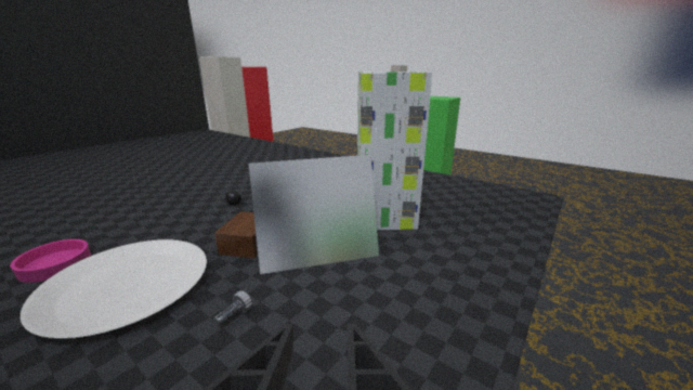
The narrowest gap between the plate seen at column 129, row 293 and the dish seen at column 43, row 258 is 8 mm.
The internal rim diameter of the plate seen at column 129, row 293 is 151 mm.
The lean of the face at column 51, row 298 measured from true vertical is 66°.
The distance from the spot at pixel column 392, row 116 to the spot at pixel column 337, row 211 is 135 mm.
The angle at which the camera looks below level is 22°.
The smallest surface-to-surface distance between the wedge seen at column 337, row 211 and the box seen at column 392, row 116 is 26 mm.
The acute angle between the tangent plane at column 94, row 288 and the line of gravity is 90°.
